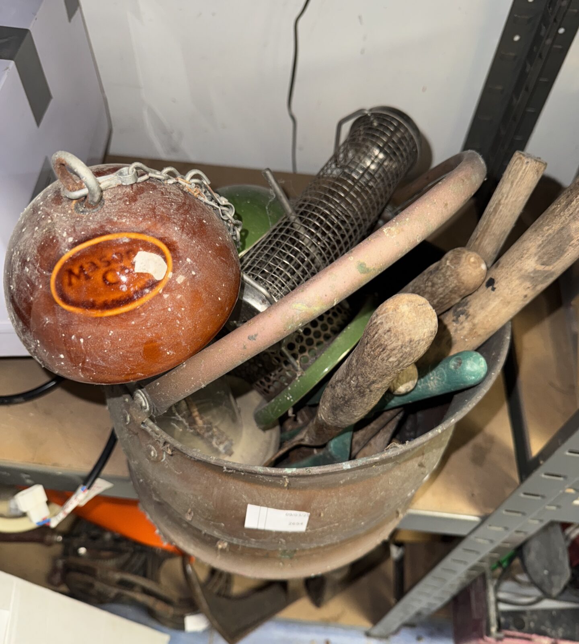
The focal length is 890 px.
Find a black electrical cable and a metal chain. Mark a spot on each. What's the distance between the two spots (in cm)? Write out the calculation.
Black electrical cable: at (101, 460), depth ≈ 90.4 cm
Metal chain: at (169, 178), depth ≈ 66.9 cm
Gap in the image plane ≈ 26.8 cm
Depth gap = 90.4 - 66.9 = 23.5 cm
Total distance = √(gap in the image plane² + depth gap²) = √(26.8² + 23.5²) = 35.6 cm
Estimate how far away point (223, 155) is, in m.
1.195
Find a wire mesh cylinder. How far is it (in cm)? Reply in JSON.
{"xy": [336, 203], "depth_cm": 82.1}
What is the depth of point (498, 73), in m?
1.017
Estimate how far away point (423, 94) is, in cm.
108.2
